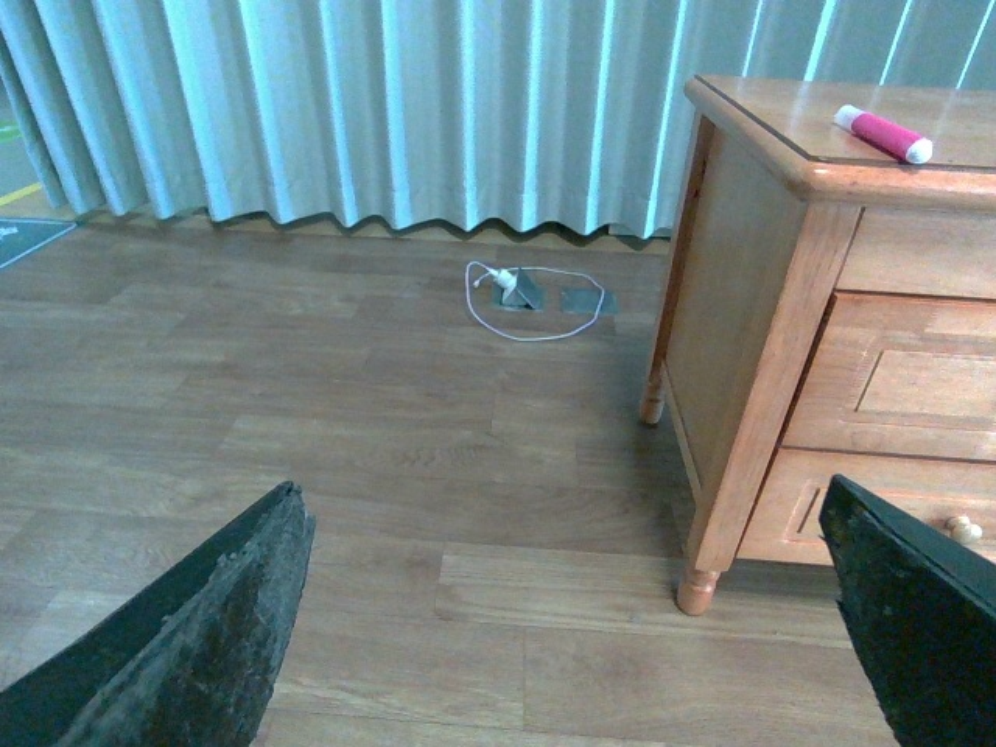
Quick one: lateral offset from the jaws to the pink marker? Answer in a sentence. -> I need to move sideways to line up with the pink marker, and the move is 25.9 centimetres right.
Would the gripper still be short of the pink marker after advancing 20 centimetres in the direction it points? True or false? -> true
